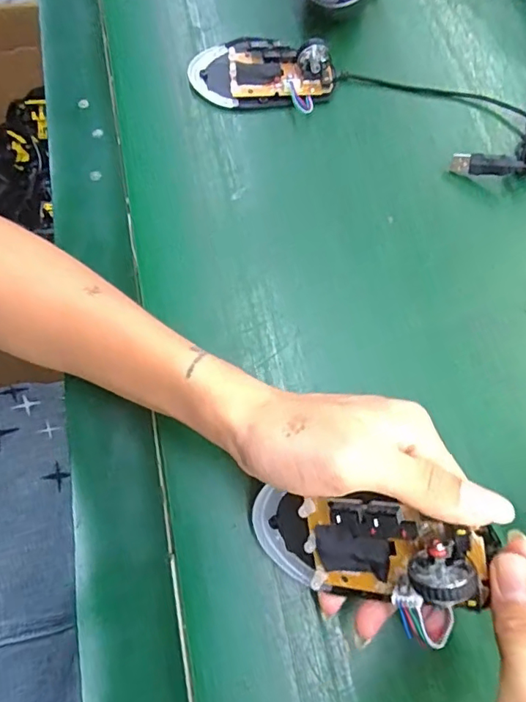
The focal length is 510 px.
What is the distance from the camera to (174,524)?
292mm

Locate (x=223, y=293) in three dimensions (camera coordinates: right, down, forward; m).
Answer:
(-0.026, -0.038, 0.335)

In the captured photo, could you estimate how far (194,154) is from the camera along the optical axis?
36.9 centimetres

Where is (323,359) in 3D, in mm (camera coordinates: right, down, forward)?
(38, 5, 325)

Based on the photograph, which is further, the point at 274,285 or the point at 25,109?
the point at 25,109

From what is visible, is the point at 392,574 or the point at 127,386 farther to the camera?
the point at 127,386

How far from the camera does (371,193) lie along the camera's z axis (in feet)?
1.20

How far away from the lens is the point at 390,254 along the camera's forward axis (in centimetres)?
35.2

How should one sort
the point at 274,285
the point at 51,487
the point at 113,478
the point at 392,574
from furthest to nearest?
the point at 51,487
the point at 274,285
the point at 113,478
the point at 392,574

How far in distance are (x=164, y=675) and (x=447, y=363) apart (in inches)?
9.18

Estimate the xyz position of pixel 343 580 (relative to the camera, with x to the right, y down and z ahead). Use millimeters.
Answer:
(39, 109, 251)

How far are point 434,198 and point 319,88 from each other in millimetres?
123

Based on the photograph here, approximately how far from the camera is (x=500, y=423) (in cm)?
31.6

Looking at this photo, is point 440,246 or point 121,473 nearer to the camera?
point 121,473

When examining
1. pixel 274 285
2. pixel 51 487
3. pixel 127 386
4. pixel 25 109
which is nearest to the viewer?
pixel 127 386

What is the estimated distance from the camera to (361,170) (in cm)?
36.8

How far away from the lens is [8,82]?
0.68m

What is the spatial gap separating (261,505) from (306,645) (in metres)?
0.07

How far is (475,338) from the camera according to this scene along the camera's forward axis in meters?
0.33

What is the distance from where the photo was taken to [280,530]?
0.27m

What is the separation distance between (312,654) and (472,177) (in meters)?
0.33

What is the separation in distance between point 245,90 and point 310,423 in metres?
0.28

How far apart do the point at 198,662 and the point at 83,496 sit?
10.5 centimetres
